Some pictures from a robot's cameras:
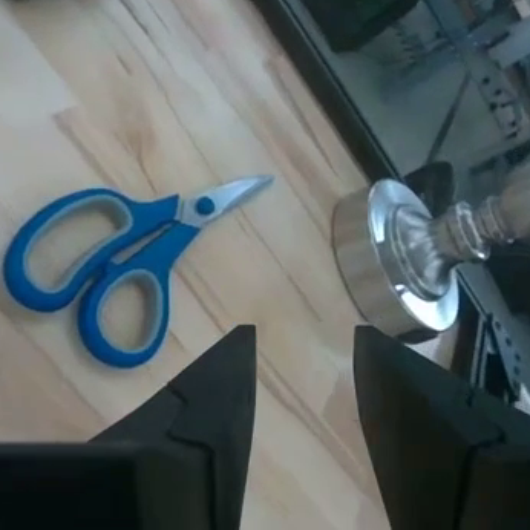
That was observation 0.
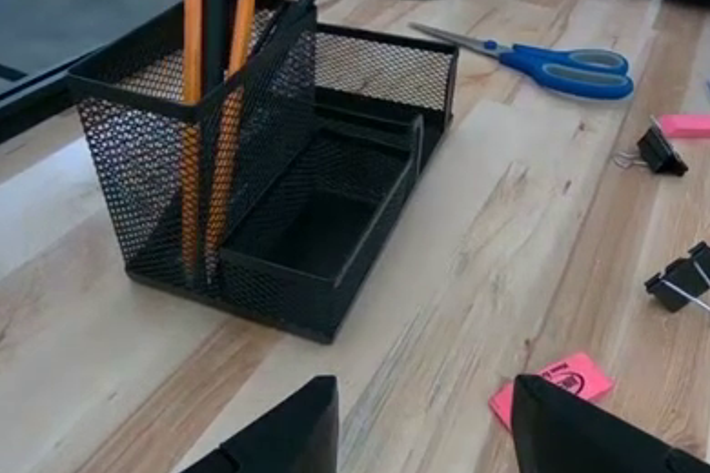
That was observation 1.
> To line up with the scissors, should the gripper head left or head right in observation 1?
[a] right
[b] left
a
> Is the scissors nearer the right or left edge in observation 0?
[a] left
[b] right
a
